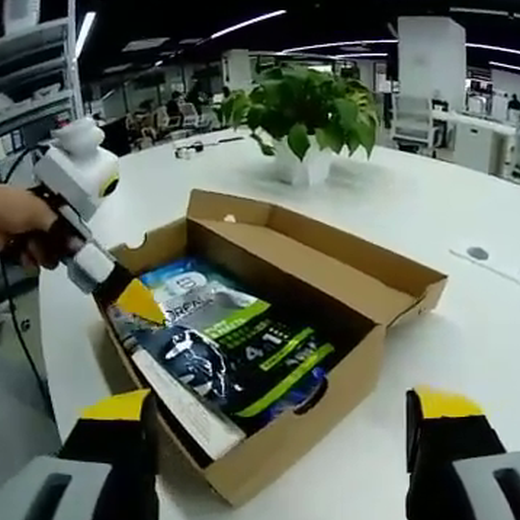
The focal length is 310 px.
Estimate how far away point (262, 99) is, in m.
0.614
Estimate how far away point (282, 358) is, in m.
0.220
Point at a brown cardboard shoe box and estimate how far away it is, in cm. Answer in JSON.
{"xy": [281, 266], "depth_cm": 27.7}
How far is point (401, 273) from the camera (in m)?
0.343
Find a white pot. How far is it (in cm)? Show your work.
Pixel: (305, 172)
Edges: (275, 161), (330, 161)
Apparent size = 330 − 275 = 55 px
True size ≈ 13.7 cm
Distance = focal length × true size ÷ apparent size = 310 × 13.7 ÷ 55 = 77.2 cm
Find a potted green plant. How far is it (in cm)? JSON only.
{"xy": [305, 114], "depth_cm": 60.1}
